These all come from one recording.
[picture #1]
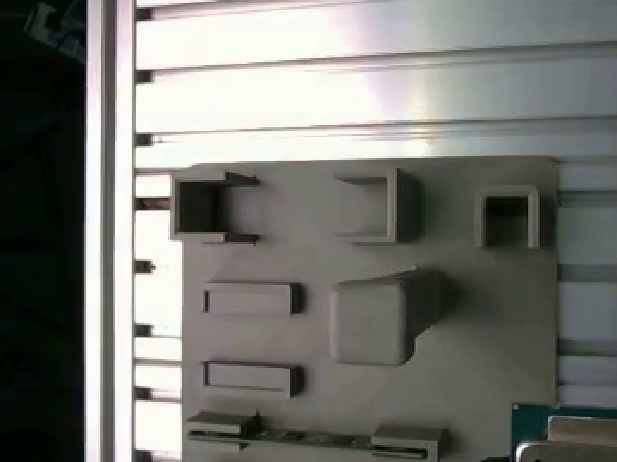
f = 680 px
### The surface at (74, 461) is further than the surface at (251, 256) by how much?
about 94.9cm

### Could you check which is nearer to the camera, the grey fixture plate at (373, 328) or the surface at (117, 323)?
the grey fixture plate at (373, 328)

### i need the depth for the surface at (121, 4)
about 43.8cm

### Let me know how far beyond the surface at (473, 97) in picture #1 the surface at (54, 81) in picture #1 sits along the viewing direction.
about 99.0cm

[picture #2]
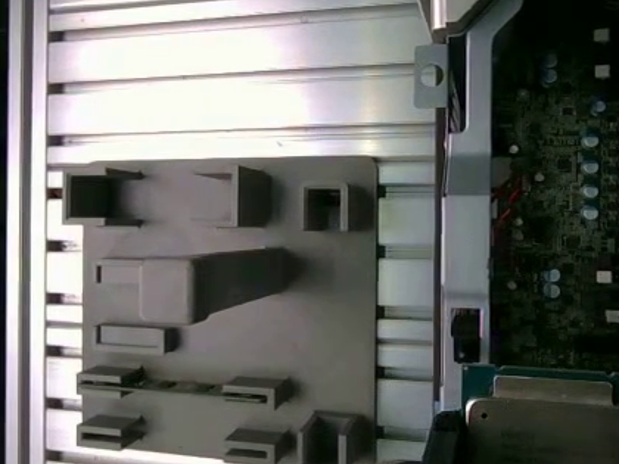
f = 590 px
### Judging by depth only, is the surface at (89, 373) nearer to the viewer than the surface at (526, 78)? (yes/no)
no

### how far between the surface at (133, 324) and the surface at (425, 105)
about 28.7cm

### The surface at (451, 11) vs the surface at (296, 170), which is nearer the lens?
the surface at (451, 11)

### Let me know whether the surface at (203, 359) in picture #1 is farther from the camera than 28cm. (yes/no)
yes

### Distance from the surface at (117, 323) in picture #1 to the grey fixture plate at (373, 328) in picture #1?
about 24.2cm

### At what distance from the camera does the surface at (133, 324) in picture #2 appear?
about 42.3cm

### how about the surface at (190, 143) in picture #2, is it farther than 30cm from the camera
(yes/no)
yes

